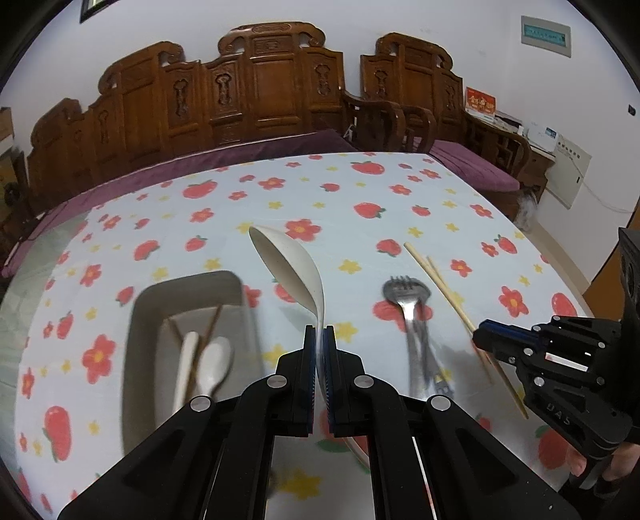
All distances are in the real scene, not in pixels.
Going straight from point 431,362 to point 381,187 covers 35.5 cm.
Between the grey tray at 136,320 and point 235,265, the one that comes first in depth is the grey tray at 136,320.
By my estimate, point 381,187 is 46.0 cm from the camera.
